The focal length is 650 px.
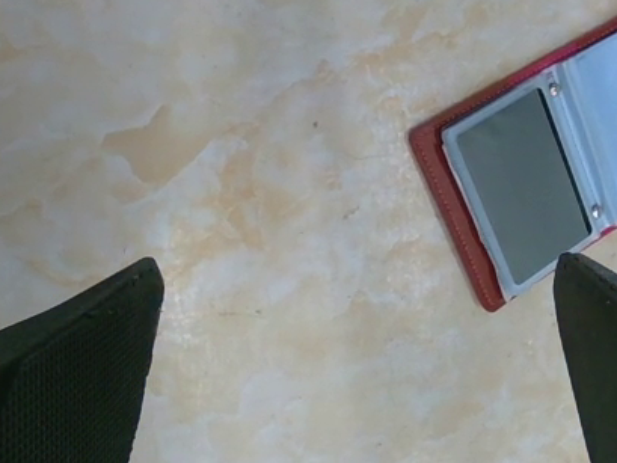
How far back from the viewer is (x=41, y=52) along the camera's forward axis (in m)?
0.256

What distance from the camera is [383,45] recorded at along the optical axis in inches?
11.41

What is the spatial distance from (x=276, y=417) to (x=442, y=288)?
102 mm

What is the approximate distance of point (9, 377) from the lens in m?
0.088

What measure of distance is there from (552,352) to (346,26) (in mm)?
210

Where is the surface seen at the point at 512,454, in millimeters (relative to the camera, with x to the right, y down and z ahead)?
(114, 124, 364)

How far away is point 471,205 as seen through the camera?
30.7 cm

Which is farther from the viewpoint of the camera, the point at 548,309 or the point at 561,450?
the point at 561,450

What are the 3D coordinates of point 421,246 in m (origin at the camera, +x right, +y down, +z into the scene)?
(0.056, 0.007, 0.318)

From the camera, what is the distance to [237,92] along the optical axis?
0.278 m

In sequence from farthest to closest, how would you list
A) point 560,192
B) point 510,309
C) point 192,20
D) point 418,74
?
point 510,309 → point 560,192 → point 418,74 → point 192,20

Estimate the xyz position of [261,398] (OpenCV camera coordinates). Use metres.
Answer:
(-0.021, 0.078, 0.315)

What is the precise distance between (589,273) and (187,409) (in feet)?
0.730

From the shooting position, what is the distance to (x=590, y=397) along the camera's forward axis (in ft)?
0.409

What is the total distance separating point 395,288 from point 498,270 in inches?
2.05

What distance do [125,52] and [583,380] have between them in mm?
212

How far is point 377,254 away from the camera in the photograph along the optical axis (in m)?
0.313

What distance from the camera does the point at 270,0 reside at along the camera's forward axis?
273 millimetres

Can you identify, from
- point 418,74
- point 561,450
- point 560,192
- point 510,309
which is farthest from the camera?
point 561,450

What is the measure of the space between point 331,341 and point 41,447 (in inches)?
8.92

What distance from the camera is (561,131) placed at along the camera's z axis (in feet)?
1.031

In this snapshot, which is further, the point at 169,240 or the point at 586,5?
the point at 586,5

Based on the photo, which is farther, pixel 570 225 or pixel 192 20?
pixel 570 225
